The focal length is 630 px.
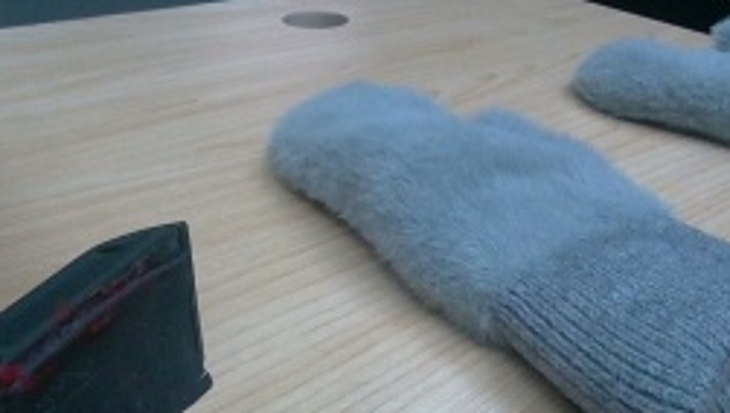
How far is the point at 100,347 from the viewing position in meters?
0.071

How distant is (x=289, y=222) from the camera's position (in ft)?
0.810

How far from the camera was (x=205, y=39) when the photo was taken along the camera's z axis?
452mm

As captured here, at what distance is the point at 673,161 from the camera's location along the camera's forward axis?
0.292 m

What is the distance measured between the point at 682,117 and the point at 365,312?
0.217 metres

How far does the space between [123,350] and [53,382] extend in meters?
0.011

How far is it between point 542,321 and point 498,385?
2.4 cm

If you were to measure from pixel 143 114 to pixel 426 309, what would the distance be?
0.204 meters

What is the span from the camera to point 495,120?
10.66 inches

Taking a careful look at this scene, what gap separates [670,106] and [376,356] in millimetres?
227

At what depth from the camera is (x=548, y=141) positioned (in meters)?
0.235

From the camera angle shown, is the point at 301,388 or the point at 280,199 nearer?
the point at 301,388

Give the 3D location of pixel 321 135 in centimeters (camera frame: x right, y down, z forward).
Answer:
(-1.6, -2.7, 24.9)

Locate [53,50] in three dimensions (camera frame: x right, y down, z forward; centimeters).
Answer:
(-19.3, -9.7, 42.5)

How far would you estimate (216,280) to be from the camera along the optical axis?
0.710ft

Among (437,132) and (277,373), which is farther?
(437,132)

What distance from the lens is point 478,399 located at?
0.168 m

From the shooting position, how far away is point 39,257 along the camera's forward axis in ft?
0.750

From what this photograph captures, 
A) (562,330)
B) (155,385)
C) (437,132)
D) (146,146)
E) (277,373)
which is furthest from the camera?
(146,146)

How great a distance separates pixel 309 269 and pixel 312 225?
0.028 metres

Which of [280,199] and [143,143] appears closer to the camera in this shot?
[280,199]

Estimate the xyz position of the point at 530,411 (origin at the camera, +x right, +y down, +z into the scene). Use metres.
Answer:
(0.045, 0.055, 0.164)

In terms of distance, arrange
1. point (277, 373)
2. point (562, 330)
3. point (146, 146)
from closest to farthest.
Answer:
point (562, 330) → point (277, 373) → point (146, 146)
